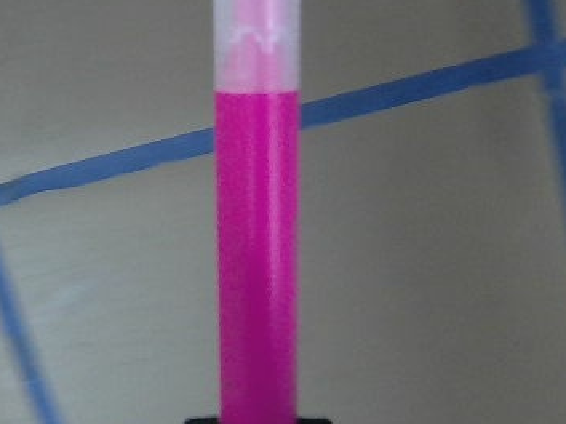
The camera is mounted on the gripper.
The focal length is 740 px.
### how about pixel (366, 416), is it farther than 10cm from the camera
yes

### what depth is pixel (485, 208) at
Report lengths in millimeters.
299

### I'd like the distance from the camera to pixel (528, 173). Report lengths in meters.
0.295

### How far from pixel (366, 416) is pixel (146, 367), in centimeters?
9.7

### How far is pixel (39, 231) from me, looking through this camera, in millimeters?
304

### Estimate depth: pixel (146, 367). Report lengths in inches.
12.6

